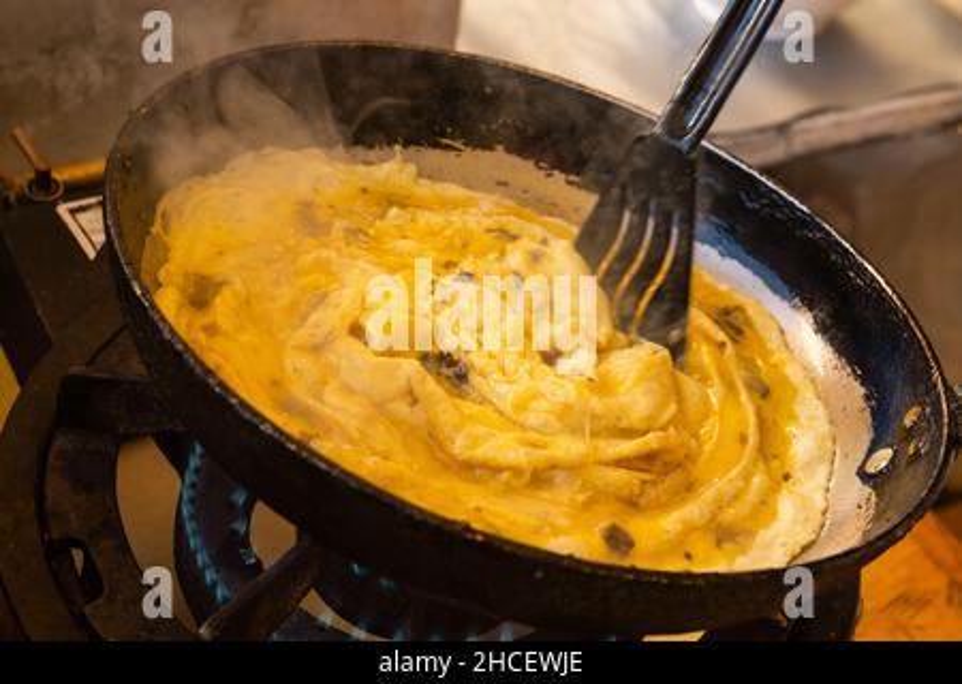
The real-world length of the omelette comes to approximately 24.3 centimetres.
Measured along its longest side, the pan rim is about 24.9 centimetres.
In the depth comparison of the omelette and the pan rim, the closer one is the pan rim.
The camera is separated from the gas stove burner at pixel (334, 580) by 55.5 centimetres.
